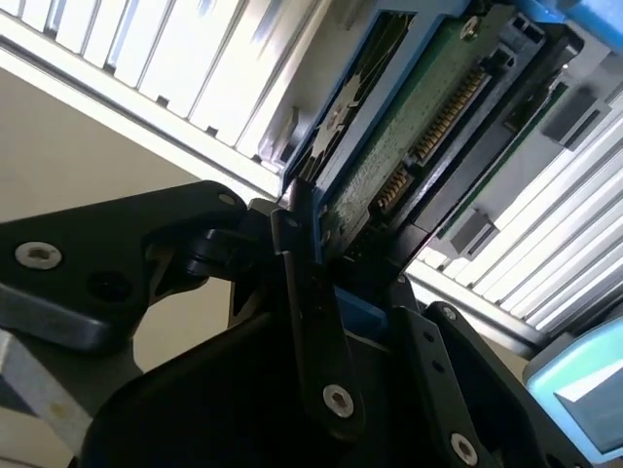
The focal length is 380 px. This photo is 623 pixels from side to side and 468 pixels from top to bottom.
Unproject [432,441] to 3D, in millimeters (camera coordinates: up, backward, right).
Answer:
(-35, -66, 21)

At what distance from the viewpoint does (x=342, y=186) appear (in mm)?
129

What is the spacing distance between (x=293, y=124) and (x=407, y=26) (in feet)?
0.528

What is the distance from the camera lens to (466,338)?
10.3cm

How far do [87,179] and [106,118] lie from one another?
59mm

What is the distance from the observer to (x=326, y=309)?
3.25 inches

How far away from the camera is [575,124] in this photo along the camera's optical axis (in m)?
0.267

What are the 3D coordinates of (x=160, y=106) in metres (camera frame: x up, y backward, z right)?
(0.096, -0.283, -0.113)

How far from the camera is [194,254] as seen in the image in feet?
0.319

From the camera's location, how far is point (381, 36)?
15.4 centimetres

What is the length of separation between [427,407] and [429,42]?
9.8cm

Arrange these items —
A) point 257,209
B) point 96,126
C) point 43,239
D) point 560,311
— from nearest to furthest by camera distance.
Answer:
point 43,239 → point 257,209 → point 96,126 → point 560,311

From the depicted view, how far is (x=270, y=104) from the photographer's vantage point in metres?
0.284

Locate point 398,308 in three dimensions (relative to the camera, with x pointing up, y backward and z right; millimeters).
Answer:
(-19, -101, 23)

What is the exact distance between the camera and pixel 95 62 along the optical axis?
0.875 feet

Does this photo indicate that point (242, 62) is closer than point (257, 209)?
No

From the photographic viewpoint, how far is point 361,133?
125 mm

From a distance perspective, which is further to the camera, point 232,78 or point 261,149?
point 261,149

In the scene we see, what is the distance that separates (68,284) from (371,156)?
88 mm

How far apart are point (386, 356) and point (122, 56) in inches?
10.91

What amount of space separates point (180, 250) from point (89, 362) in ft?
0.125

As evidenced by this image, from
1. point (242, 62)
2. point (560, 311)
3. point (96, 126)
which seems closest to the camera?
point (242, 62)

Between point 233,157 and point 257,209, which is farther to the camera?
point 233,157
